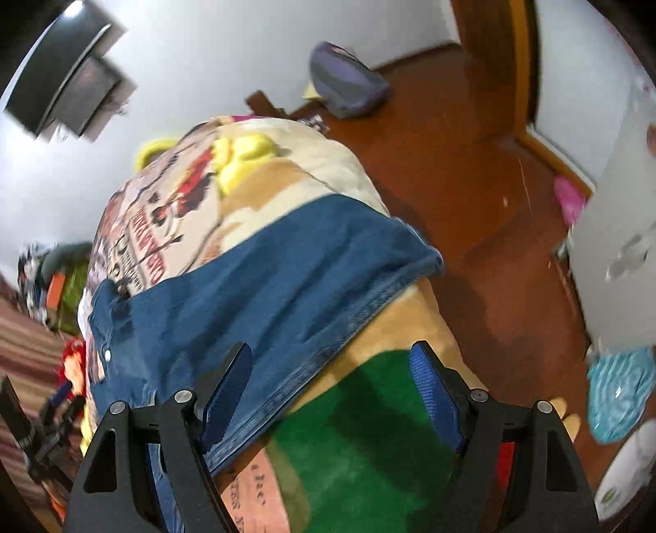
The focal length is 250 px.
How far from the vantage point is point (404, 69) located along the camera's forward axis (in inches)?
45.57

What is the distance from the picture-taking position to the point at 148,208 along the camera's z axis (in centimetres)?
39.9

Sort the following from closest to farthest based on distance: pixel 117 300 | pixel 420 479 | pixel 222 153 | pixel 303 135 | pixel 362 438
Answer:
1. pixel 420 479
2. pixel 362 438
3. pixel 117 300
4. pixel 222 153
5. pixel 303 135

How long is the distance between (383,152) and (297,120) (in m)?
0.673

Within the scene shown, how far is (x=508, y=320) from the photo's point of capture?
56.4cm

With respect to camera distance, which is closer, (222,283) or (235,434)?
(235,434)

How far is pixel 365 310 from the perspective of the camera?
17.2 centimetres

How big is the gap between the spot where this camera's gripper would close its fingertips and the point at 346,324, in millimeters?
41

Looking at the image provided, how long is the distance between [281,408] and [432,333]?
11.7 centimetres

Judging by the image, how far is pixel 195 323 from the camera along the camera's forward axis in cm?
18.6

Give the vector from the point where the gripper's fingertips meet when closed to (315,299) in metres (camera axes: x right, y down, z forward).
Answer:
(-0.013, -0.019, 0.058)

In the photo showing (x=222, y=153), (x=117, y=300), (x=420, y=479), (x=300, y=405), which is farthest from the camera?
(x=222, y=153)

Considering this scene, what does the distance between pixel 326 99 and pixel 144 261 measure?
121.4 cm

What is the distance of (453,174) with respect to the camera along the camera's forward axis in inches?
31.33

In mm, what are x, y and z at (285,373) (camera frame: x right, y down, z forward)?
(-30, 65, 158)

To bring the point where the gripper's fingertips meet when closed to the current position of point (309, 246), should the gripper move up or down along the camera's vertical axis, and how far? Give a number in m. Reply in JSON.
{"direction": "up", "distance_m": 0.062}

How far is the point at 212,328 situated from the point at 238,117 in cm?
66.5

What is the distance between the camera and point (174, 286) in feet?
0.668

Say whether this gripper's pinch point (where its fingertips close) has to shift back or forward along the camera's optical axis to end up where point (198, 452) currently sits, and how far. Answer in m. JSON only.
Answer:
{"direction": "back", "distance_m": 0.080}

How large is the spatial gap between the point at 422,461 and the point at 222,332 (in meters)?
0.173

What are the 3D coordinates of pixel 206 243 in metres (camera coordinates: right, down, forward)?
(-0.156, -0.042, 0.288)

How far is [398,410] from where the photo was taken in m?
0.134

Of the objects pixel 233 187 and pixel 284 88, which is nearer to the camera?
pixel 233 187

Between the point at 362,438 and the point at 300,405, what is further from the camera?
the point at 300,405

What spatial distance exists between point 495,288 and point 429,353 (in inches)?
26.38

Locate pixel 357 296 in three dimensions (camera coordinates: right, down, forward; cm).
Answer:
(1.9, 1.4, 18.1)

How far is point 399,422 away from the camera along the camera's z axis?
13.0 cm
